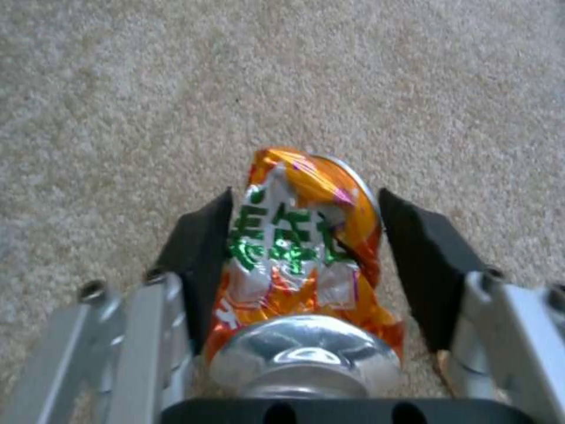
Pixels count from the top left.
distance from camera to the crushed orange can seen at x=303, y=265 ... 11.0 centimeters
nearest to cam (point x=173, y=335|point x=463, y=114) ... point x=173, y=335
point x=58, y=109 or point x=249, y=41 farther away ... point x=249, y=41
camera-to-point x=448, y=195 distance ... 19.3 centimeters
